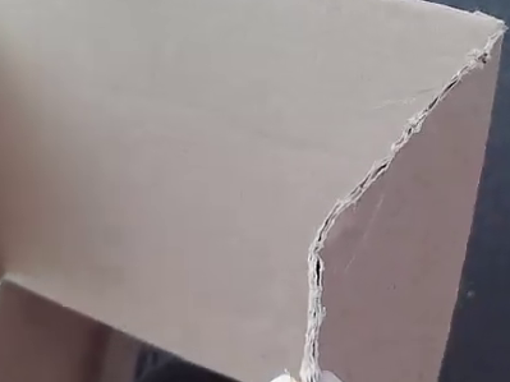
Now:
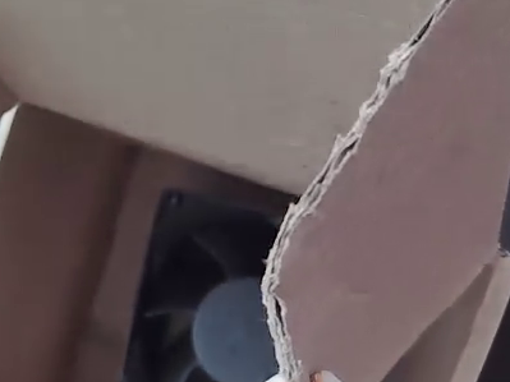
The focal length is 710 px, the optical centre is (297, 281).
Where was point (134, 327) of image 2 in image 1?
out of view
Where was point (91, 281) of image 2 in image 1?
out of view
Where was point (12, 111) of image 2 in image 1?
out of view
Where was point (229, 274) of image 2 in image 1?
out of view
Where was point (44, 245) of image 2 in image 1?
out of view
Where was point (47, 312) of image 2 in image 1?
out of view
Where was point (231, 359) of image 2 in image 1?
out of view
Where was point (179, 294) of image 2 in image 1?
out of view
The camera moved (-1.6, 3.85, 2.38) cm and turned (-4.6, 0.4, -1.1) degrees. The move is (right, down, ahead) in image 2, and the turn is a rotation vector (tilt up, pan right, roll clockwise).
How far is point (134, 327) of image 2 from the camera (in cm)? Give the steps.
Same point in image 1: out of view, so can't triangulate
Depth by eye ≈ 26.8 cm
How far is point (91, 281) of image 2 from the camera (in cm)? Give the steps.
Same point in image 1: out of view, so can't triangulate
Depth by eye ≈ 30.5 cm
